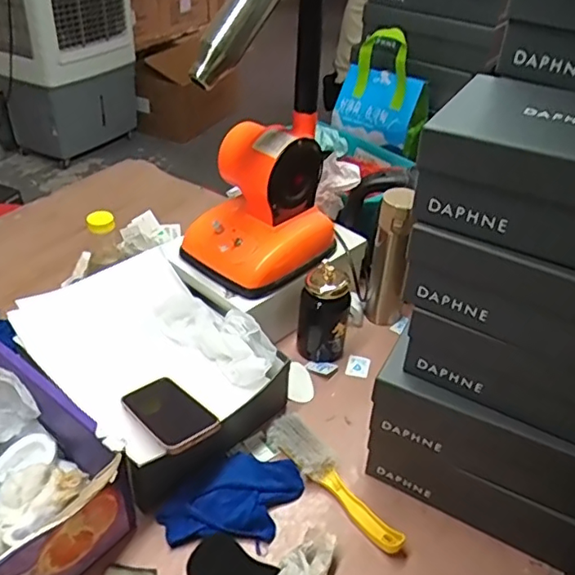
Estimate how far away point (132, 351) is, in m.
0.79
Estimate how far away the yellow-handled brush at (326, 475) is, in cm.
77.5
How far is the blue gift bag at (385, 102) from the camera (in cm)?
126.6
